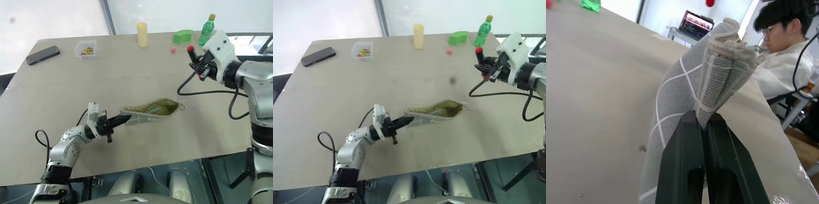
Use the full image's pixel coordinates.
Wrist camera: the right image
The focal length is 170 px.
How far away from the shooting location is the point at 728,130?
0.070m

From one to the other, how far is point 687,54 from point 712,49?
9.0cm

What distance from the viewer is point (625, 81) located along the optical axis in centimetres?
24.8

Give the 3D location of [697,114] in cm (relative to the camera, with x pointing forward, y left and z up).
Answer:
(7.6, -0.6, -0.6)

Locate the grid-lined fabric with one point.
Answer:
[686, 97]

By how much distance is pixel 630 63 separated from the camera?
0.315 meters

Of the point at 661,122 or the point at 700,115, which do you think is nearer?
the point at 700,115

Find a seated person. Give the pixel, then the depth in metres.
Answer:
(784, 55), 0.847 metres

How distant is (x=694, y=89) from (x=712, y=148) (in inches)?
2.31

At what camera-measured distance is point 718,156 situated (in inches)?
2.42

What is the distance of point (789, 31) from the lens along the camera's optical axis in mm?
841

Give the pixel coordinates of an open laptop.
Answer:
[695, 24]

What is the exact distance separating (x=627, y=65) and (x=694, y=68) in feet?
0.682

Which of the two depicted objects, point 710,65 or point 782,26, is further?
point 782,26

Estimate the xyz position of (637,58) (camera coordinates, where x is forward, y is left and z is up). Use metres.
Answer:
(0.352, 0.098, 0.092)

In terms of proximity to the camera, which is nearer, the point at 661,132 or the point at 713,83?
the point at 713,83

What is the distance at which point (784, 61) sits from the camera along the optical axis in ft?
2.748

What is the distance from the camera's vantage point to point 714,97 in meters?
0.072

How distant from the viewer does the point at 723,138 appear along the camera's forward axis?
0.067 metres
